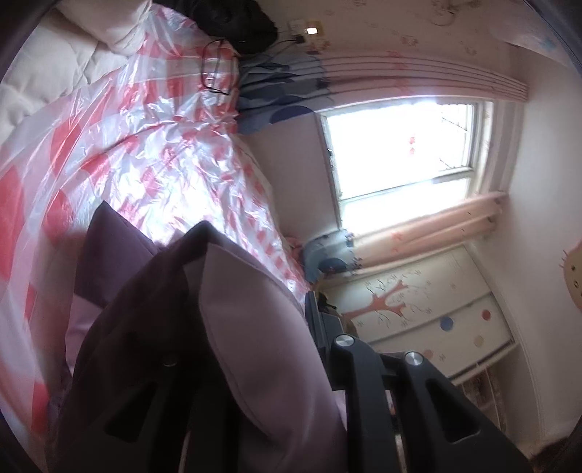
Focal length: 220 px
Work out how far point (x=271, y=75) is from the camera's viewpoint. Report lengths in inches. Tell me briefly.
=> The camera is 28.5in from point (x=271, y=75).
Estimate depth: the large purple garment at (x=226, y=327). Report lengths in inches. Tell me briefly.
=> The depth is 2.5in.
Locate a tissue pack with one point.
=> I can't tell, because I don't see any tissue pack.
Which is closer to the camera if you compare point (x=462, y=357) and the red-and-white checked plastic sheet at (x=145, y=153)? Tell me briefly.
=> It's the red-and-white checked plastic sheet at (x=145, y=153).
